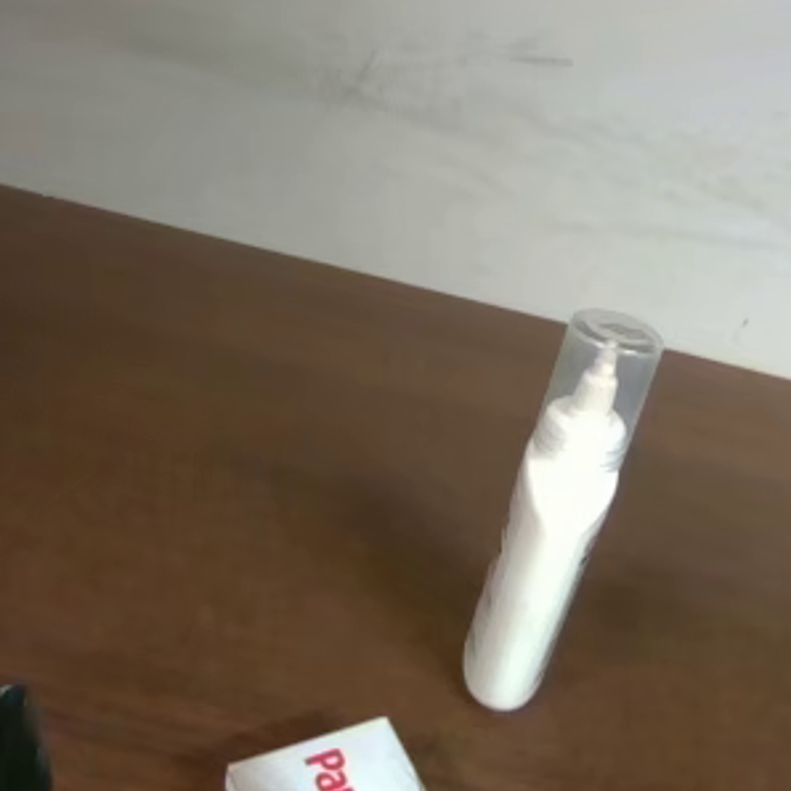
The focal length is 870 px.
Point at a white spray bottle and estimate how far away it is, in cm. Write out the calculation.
Position in the image: (611, 349)
Opposite edges: (514, 496), (599, 525)
Size in pixels = √((599 - 514)² + (525 - 496)²) = 90 px
Actual size ≈ 2.8 cm
Depth = focal length · actual size / size in pixels = 870 · 2.8 / 90 = 27.1 cm
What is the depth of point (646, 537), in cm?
42.6
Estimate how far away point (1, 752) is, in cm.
8.6
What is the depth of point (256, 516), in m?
0.376
